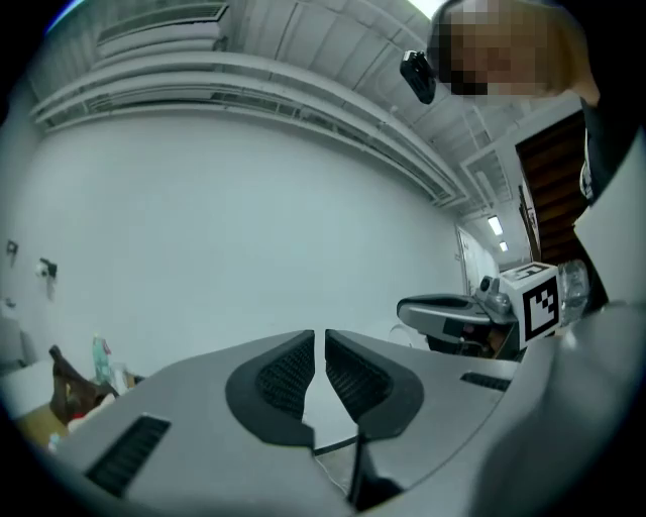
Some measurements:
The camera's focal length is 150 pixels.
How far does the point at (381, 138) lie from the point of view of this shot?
It's about 110.9 cm away.
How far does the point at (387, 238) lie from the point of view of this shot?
It's about 126.5 cm away.
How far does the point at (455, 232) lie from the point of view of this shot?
It's about 204.4 cm away.
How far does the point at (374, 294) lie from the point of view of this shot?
It's about 108.5 cm away.
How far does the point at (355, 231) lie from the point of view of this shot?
It's about 113.6 cm away.
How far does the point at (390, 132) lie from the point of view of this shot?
It's about 109.6 cm away.
